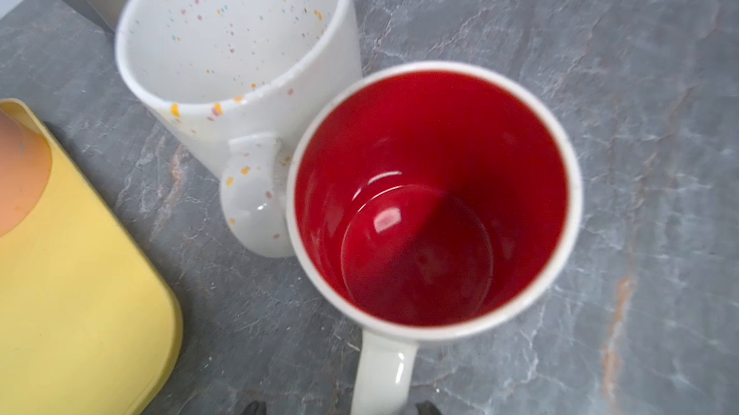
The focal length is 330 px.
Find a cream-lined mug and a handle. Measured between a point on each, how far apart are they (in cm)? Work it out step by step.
Cream-lined mug: at (236, 35), depth ≈ 16.6 cm
Handle: at (388, 357), depth ≈ 9.2 cm
Offset in the image plane ≈ 14.3 cm
Depth offset = 16.6 − 9.2 = 7.4 cm
Total distance = √(offset in the image plane² + depth offset²) = √(14.3² + 7.4²) = 16.1 cm
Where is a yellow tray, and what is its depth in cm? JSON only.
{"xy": [30, 349], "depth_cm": 18.8}
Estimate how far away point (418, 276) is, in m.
0.155
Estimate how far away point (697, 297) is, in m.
0.143
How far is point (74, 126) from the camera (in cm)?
24.9
